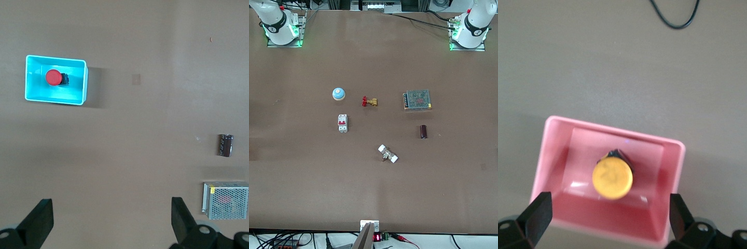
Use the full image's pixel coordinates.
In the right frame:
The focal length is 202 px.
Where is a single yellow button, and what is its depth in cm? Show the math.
Pixel: (612, 179)
Endpoints: (600, 160), (627, 193)
Size in pixels = √((627 − 600)² + (193 − 160)²) = 43 px
Actual size ≈ 4.0 cm
Distance from the camera = focal length × actual size / size in pixels = 202 × 4.0 / 43 = 18.8 cm
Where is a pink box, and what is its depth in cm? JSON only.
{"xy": [551, 155], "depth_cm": 22.0}
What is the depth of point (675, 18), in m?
0.271
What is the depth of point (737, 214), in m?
0.264
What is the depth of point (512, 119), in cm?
27.5
